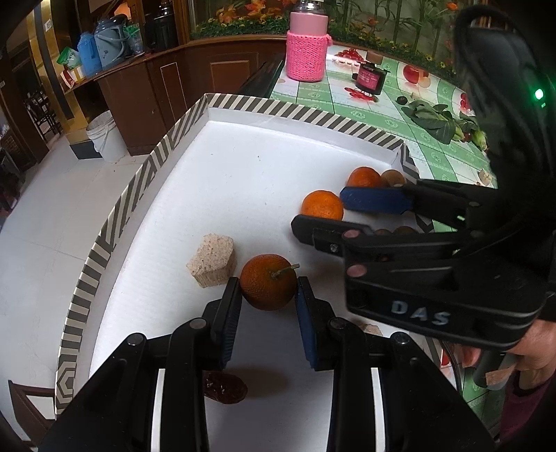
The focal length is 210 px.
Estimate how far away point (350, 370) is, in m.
0.053
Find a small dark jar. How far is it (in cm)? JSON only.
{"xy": [369, 77], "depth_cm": 31.0}
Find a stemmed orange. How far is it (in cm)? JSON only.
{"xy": [268, 285], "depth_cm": 10.4}
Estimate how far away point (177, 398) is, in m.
0.042
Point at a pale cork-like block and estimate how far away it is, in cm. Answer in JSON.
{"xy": [212, 260], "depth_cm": 12.2}
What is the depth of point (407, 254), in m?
0.076
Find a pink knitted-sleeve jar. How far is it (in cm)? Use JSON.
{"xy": [307, 45], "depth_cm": 27.1}
